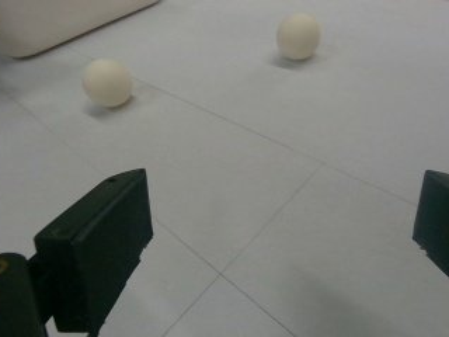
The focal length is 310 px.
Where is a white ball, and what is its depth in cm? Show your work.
Position in the image: (108, 82)
Edges: (107, 59), (107, 106)
Apparent size = 106 - 59 = 47 px
Real size ≈ 3.8 cm
Depth = focal length · real size / apparent size = 310 · 3.8 / 47 = 25.1 cm
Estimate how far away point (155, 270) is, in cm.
15.6
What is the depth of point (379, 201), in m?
0.169
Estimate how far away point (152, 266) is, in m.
0.157
